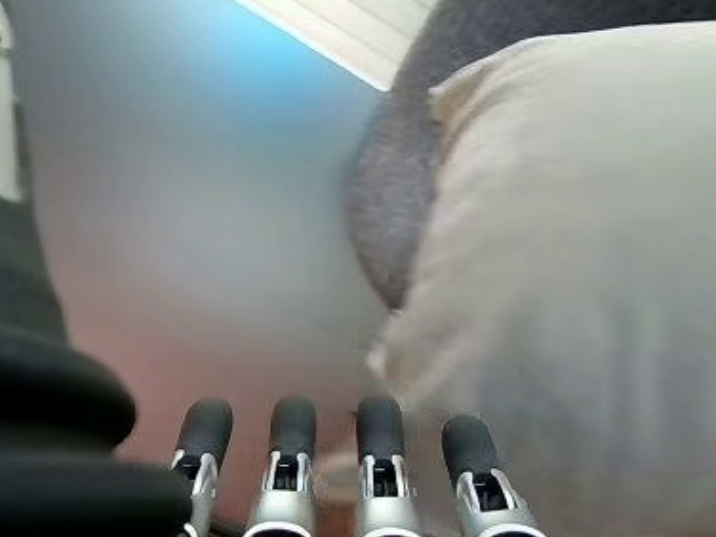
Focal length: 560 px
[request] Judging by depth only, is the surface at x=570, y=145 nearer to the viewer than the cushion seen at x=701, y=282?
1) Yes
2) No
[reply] 2)
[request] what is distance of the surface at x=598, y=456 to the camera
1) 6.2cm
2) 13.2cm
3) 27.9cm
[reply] 3)
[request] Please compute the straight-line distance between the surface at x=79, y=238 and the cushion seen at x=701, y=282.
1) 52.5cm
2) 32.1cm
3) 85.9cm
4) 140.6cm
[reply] 3)
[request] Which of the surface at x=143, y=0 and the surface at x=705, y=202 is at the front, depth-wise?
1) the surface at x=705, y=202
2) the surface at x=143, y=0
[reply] 1)
